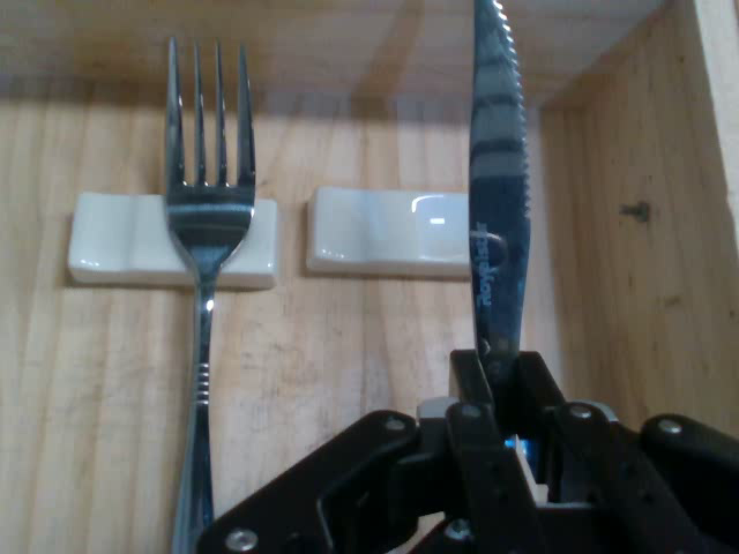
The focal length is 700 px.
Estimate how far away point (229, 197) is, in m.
0.256
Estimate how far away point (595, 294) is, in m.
0.289
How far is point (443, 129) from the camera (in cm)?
30.4
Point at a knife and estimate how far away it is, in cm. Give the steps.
Pixel: (500, 221)
Edge pixels: (469, 199), (528, 199)
Apparent size = 528 - 469 = 59 px
Physical size ≈ 1.5 cm
Depth = focal length · physical size / apparent size = 700 · 1.5 / 59 = 17.8 cm
